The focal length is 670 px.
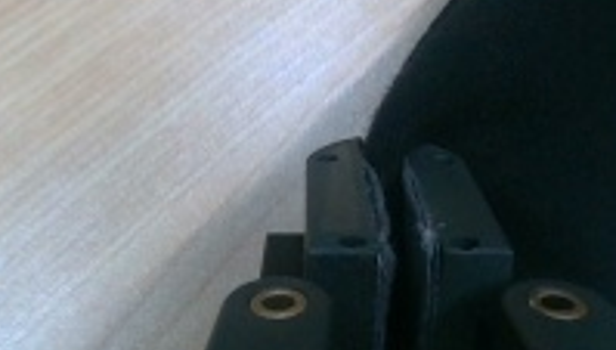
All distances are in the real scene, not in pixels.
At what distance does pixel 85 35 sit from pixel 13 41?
0.015 m

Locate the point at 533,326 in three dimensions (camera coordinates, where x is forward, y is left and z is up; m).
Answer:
(0.069, -0.024, -0.016)

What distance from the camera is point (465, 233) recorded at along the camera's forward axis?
80 mm

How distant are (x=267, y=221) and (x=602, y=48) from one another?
8.0cm

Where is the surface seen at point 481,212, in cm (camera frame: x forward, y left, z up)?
(8.5, -2.2, -0.5)

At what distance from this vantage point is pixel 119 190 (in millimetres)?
133

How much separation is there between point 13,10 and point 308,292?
10.9 centimetres

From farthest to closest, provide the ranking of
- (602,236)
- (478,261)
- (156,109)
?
(156,109) > (602,236) > (478,261)

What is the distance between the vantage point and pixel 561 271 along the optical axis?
113mm

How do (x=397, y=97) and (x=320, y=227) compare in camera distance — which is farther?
(x=397, y=97)

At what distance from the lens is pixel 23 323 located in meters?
0.121

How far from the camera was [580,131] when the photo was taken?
5.12 inches

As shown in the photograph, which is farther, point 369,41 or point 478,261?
point 369,41

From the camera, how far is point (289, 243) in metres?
0.094

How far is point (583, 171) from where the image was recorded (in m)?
0.125

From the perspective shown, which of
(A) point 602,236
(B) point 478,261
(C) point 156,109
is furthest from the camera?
(C) point 156,109

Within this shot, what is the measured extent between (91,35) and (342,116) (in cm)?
5.8

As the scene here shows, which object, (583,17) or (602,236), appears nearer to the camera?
(602,236)

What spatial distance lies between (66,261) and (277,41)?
0.212 ft

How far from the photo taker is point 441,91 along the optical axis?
0.416 feet

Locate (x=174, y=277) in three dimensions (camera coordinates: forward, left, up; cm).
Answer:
(12.7, 2.5, -1.9)

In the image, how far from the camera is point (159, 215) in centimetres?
13.2

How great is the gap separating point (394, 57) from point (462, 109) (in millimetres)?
30
